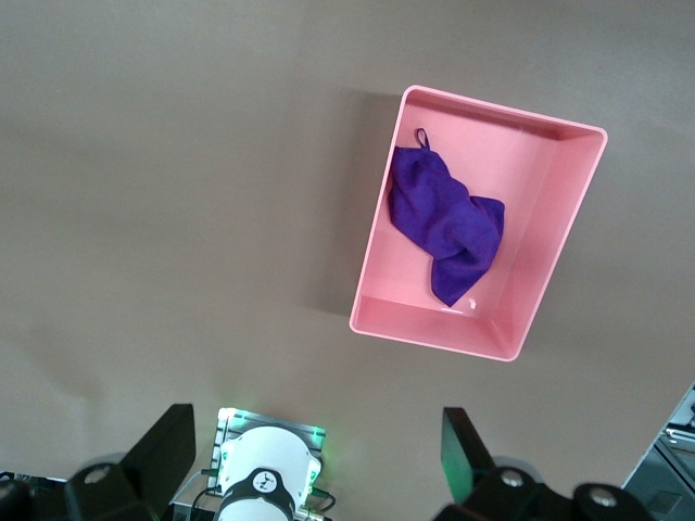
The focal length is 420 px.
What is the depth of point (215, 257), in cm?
65.1
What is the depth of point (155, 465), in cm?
11.9
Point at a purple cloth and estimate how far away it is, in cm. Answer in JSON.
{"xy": [457, 227], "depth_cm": 57.6}
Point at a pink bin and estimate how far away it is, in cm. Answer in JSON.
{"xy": [532, 162], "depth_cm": 58.5}
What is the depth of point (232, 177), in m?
0.604
